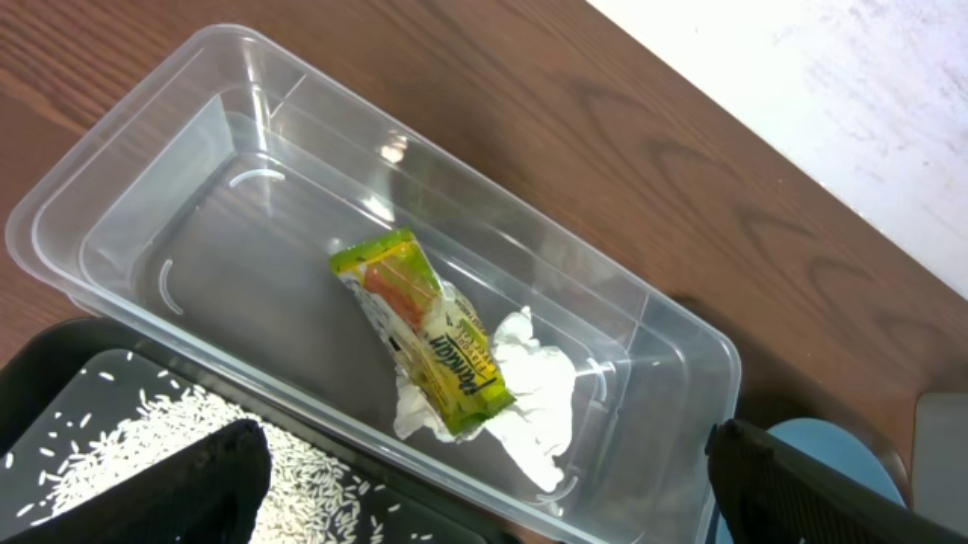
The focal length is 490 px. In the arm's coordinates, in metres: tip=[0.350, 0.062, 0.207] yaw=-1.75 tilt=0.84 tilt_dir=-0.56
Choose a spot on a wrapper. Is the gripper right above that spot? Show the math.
Wrapper: at (422, 340)
Where the gripper would land: (374, 435)
Error right in the image: about 0.036 m
Error up in the image: about 0.050 m
Image right, in the arm's axes = (cos(yaw), sin(yaw)) = (cos(-1.75), sin(-1.75)) = (-0.178, -0.984)
Image up, in the arm's axes = (-sin(yaw), cos(yaw)) = (0.984, -0.178)
Move = error right * image right + error up * image up = 0.036 * (-0.178, -0.984) + 0.050 * (0.984, -0.178) = (0.043, -0.044) m
New position = tip + move = (0.350, 0.062) + (0.043, -0.044) = (0.393, 0.018) m
Length of the move = sqrt(0.043^2 + (-0.044)^2) = 0.062 m
Lined up (within 0.02 m)? 0.062 >= 0.02, so no
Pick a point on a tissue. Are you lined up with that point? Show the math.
Tissue: at (522, 401)
Where the gripper would land: (374, 435)
Error right in the image: about 0.101 m
Error up in the image: about 0.018 m
Image right, in the arm's axes = (cos(yaw), sin(yaw)) = (cos(-1.75), sin(-1.75)) = (-0.178, -0.984)
Image up, in the arm's axes = (-sin(yaw), cos(yaw)) = (0.984, -0.178)
Move = error right * image right + error up * image up = 0.101 * (-0.178, -0.984) + 0.018 * (0.984, -0.178) = (0.000, -0.103) m
New position = tip + move = (0.350, 0.062) + (0.000, -0.103) = (0.350, -0.041) m
Length of the move = sqrt(0.000^2 + (-0.103)^2) = 0.103 m
Lined up (within 0.02 m)? 0.103 >= 0.02, so no
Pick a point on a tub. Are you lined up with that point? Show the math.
Tub: at (89, 197)
Where the gripper would land: (374, 435)
Error right in the image: about -0.118 m
Error up in the image: about 0.089 m
Image right, in the arm's axes = (cos(yaw), sin(yaw)) = (cos(-1.75), sin(-1.75)) = (-0.178, -0.984)
Image up, in the arm's axes = (-sin(yaw), cos(yaw)) = (0.984, -0.178)
Move = error right * image right + error up * image up = -0.118 * (-0.178, -0.984) + 0.089 * (0.984, -0.178) = (0.109, 0.100) m
New position = tip + move = (0.350, 0.062) + (0.109, 0.100) = (0.459, 0.162) m
Length of the move = sqrt(0.109^2 + 0.100^2) = 0.148 m
Lined up (within 0.02 m)? 0.148 >= 0.02, so no
